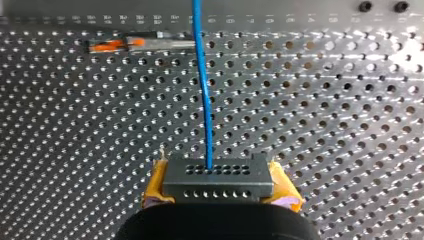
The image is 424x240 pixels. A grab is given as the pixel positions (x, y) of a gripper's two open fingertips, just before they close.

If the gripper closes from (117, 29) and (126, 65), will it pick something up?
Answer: Yes

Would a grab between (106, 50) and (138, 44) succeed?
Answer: No

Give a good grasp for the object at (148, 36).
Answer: [[130, 18], [135, 67]]

